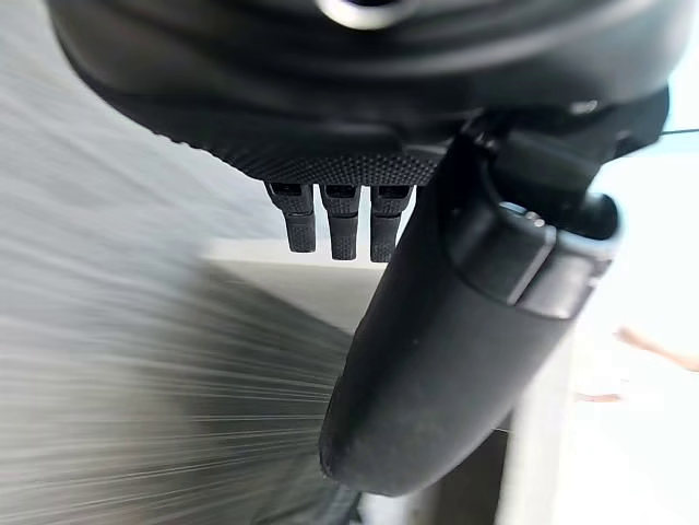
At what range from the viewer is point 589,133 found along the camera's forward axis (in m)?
0.047

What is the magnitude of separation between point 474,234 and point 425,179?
1.03 inches

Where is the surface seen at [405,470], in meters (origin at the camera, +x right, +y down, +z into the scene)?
(0.010, 0.047, 0.079)

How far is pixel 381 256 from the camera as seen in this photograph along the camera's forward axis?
0.486 ft

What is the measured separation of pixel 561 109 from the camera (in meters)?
0.046

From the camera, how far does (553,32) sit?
37mm

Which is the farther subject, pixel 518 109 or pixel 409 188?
pixel 409 188

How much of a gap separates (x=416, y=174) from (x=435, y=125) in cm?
1.9

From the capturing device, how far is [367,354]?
0.232 ft

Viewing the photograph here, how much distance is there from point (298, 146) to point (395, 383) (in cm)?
5.0

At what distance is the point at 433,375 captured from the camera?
63 millimetres

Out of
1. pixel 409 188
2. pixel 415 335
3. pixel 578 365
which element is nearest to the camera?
pixel 415 335

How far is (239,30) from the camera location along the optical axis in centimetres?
4.0

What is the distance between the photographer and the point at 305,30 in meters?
0.040

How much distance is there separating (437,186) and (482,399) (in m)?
0.042

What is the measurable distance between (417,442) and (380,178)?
6.0 centimetres

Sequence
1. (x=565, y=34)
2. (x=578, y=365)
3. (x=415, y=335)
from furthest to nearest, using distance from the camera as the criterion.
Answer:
(x=578, y=365), (x=415, y=335), (x=565, y=34)

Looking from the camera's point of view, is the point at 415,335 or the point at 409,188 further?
the point at 409,188

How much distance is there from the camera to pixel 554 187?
2.03 inches

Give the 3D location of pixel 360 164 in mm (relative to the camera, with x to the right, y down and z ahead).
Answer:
(-1, -23, 66)

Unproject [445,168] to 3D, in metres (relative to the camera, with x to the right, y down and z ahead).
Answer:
(0.014, -0.018, 0.056)

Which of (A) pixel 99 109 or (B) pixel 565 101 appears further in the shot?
(A) pixel 99 109
